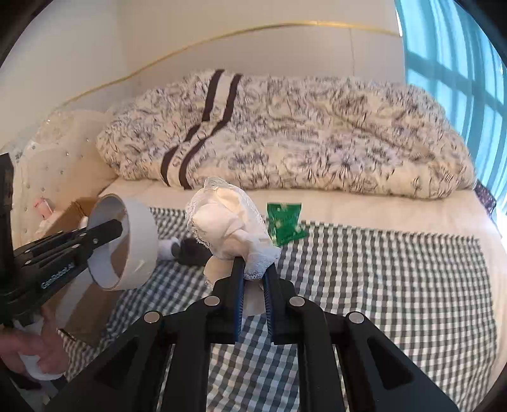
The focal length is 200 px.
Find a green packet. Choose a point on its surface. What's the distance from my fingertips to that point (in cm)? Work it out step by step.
Where the fingertips would meet: pixel (254, 267), depth ≈ 12.9 cm
Green packet: pixel (284, 229), depth ≈ 36.3 cm
Ahead = object depth - fingertip depth = 36.3 - 12.9 = 23.4 cm
Right of the fingertips ≈ 5.7 cm
Down from the fingertips ≈ -0.6 cm
Total distance = sqrt(ahead^2 + right^2 + down^2) = sqrt(23.4^2 + 5.7^2 + (-0.6)^2) = 24.1 cm
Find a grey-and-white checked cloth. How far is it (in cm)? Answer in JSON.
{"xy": [370, 265], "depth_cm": 28.1}
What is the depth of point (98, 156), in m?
0.755
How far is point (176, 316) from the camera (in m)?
0.068
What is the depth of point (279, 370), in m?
0.191
